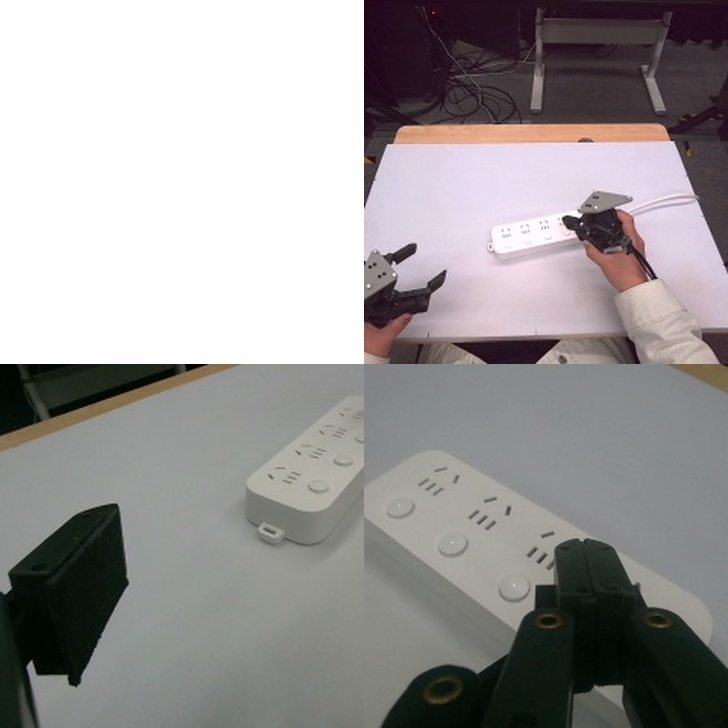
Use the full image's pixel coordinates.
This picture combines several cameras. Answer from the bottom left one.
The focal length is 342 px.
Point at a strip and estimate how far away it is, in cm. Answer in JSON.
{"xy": [328, 470], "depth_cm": 26.7}
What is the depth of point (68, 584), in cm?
7.5
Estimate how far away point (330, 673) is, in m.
0.183
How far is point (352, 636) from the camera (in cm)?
19.8
